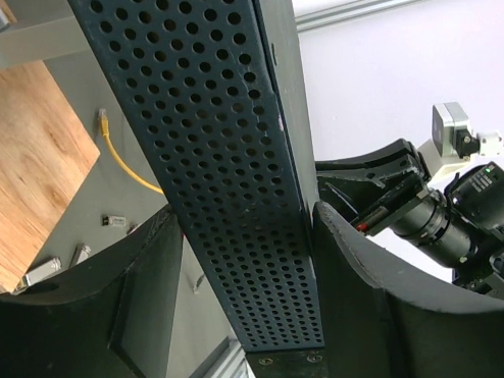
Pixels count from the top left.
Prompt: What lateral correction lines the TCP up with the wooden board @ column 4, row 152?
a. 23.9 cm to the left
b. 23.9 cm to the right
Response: a

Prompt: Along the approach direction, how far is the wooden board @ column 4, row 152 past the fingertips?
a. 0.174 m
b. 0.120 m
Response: a

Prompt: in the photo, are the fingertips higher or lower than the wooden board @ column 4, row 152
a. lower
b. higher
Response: a

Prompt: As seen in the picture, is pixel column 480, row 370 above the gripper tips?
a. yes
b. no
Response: b

